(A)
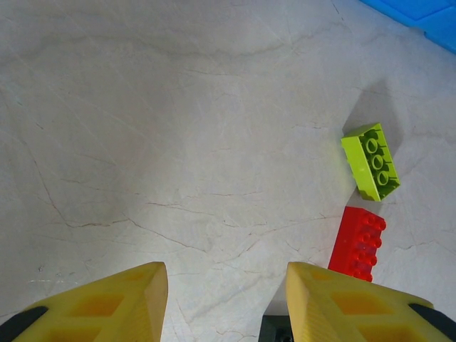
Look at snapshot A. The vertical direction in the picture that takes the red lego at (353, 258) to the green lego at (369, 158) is up.
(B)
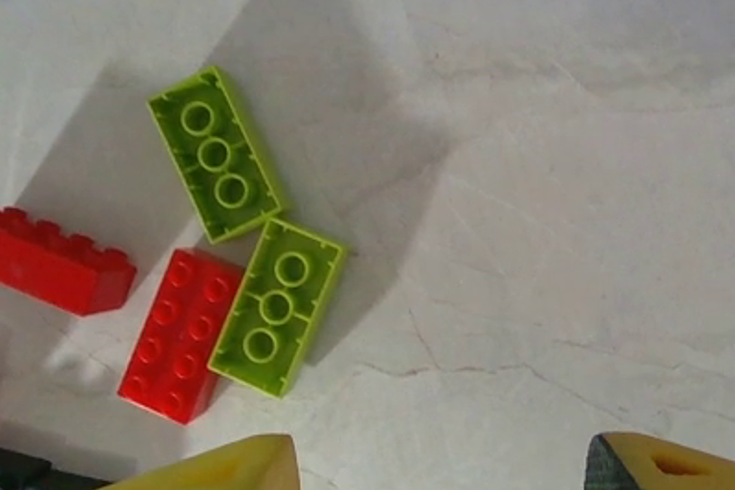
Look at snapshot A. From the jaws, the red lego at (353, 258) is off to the right as seen in the photo.
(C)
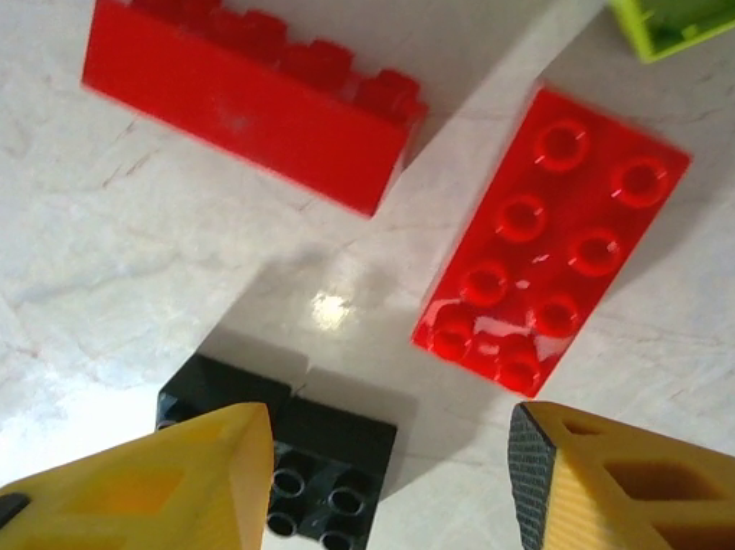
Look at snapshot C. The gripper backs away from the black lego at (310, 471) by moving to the right.
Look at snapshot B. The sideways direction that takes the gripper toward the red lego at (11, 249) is left.
